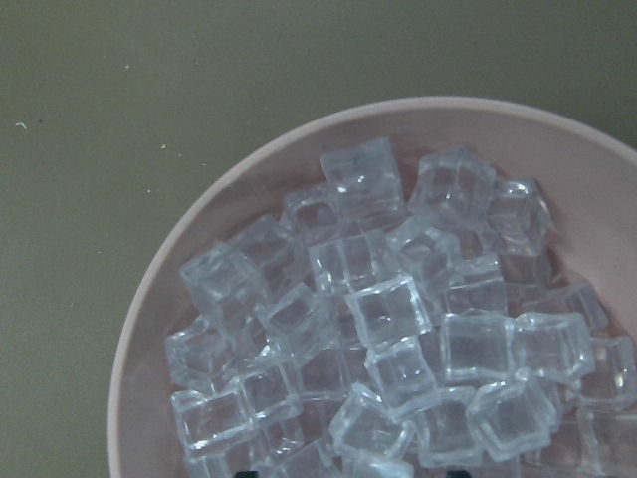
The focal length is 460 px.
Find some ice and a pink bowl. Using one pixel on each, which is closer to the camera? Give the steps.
Ice: at (388, 309), depth ≈ 17.0 cm
Pink bowl: at (584, 169), depth ≈ 14.7 cm
Depths: 14.7 < 17.0
Answer: pink bowl
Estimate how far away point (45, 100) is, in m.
0.26
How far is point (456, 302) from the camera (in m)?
0.17
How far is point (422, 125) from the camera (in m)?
0.15
